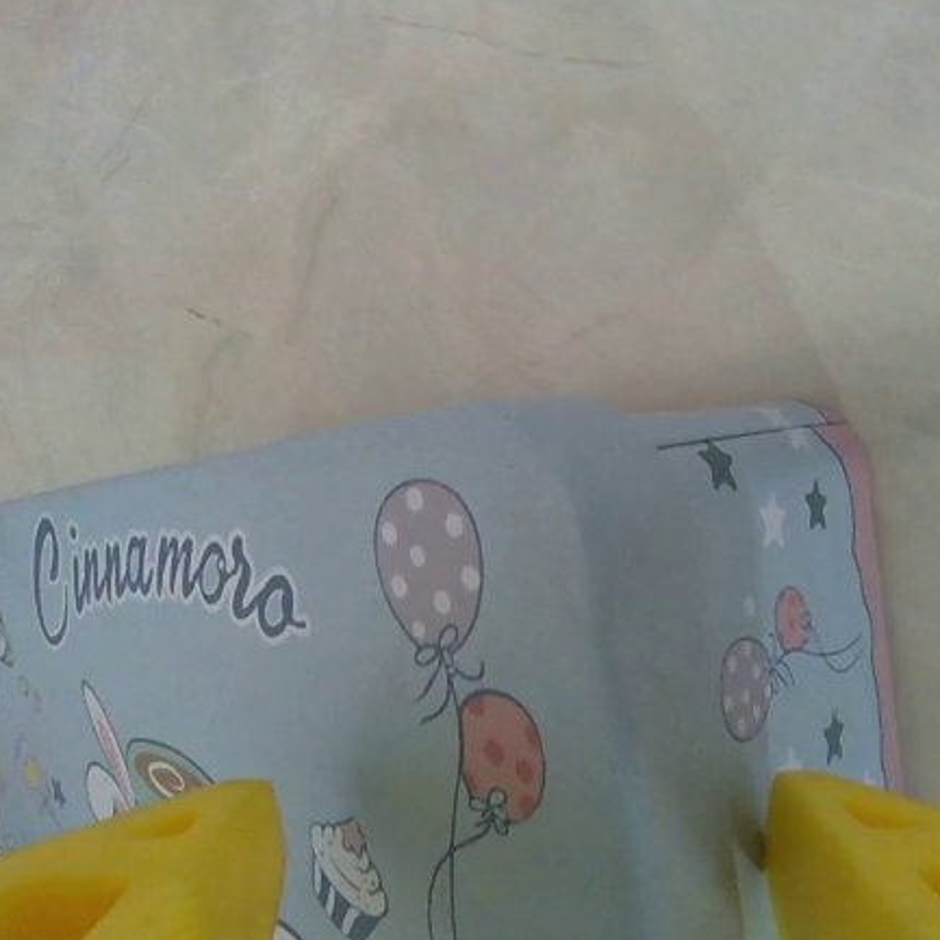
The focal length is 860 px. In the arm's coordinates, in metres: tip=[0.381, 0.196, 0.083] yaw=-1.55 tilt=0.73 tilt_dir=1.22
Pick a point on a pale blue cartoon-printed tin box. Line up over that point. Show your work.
Pale blue cartoon-printed tin box: at (454, 626)
Spot straight below the gripper: (518, 821)
Gap right in the picture ≈ -0.007 m
Gap up in the picture ≈ 0.022 m
Picture right, in the arm's axes = (cos(yaw), sin(yaw)) = (cos(-1.55), sin(-1.55)) = (0.021, -1.000)
Picture up, in the arm's axes = (-sin(yaw), cos(yaw)) = (1.000, 0.021)
Move = gap right × picture right + gap up × picture up = -0.007 × (0.021, -1.000) + 0.022 × (1.000, 0.021) = (0.022, 0.007) m
Goal = tip + move = (0.381, 0.196) + (0.022, 0.007) = (0.403, 0.203) m
Length of the move = √(0.022² + 0.007²) = 0.023 m
Already lined up (within 0.02 m)? 0.023 ≥ 0.02, so no
